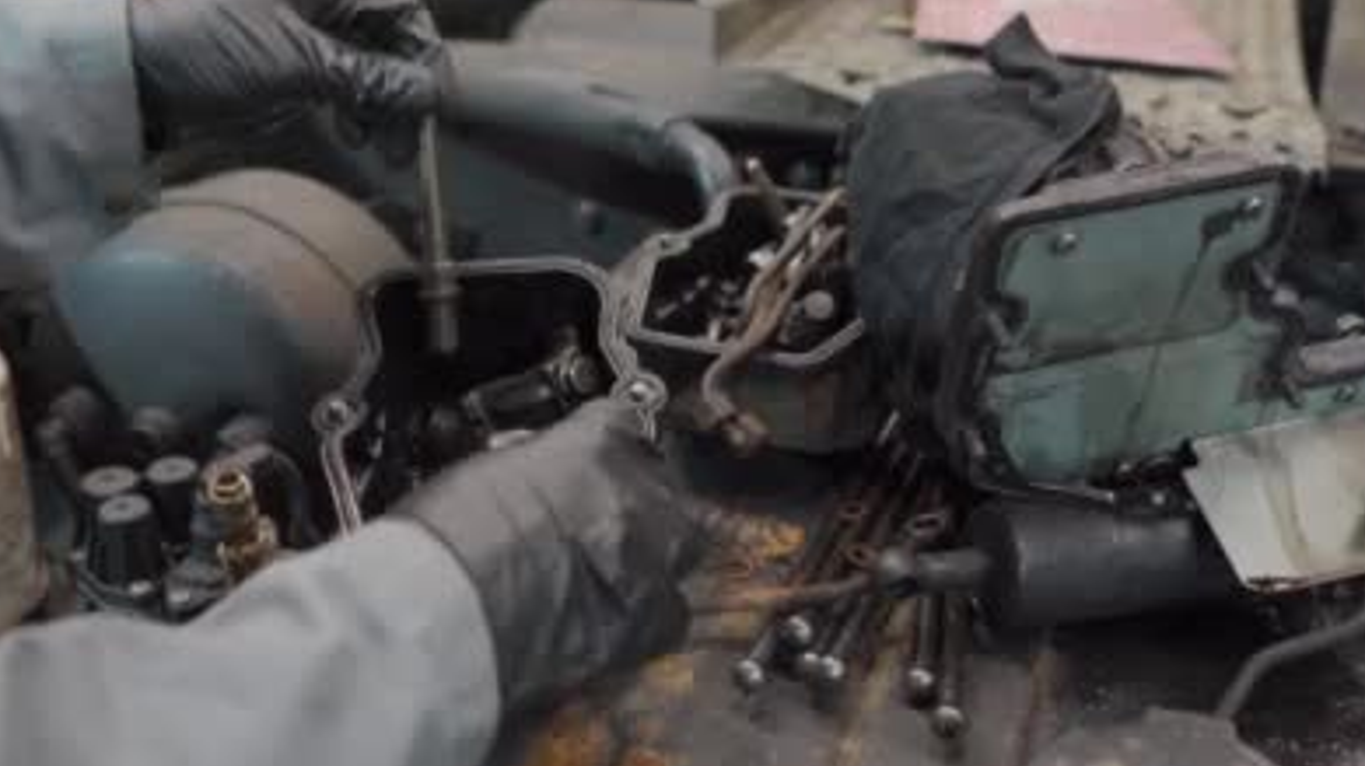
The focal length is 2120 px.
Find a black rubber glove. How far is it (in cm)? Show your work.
Pixel: (568, 550)
Edges: (554, 428), (582, 683)
Size in pixels = √((582 − 554)² + (683 − 428)²) = 257 px
Real size ≈ 11.5 cm
Depth = focal length × real size / size in pixels = 2120 × 11.5 / 257 = 94.9 cm
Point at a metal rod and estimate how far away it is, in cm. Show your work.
Pixel: (435, 253)
Edges: (428, 117), (446, 355)
Size in pixels = √((446 − 428)² + (355 − 117)²) = 239 px
Real size ≈ 13.1 cm
Depth = focal length × real size / size in pixels = 2120 × 13.1 / 239 = 116.2 cm
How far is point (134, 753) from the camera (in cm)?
81.2
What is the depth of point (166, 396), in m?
1.173
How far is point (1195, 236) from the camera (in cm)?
95.1
